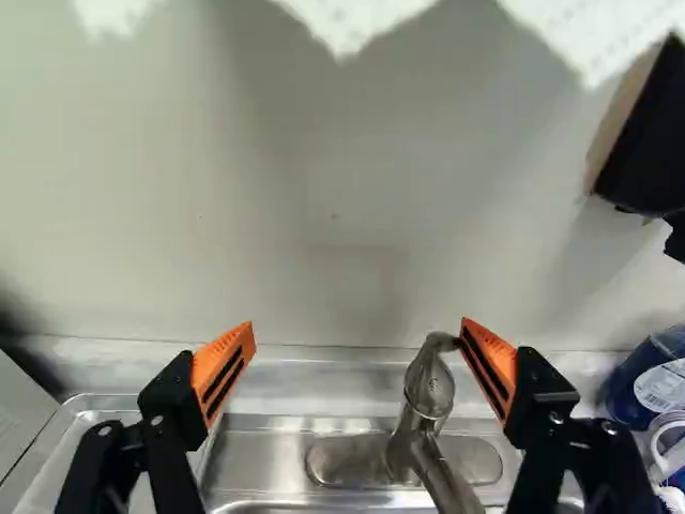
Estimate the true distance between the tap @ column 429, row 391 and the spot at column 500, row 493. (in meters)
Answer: Roughly 0.224 meters.
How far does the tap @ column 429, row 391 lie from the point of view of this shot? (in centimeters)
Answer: That's 23.6 centimeters.
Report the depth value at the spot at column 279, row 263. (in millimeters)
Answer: It's 290 millimeters away.
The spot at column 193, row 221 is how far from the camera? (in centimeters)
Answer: 25.9 centimeters, roughly.
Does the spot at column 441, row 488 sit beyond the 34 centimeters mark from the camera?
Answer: nope
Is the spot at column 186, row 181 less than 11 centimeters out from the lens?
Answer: nope
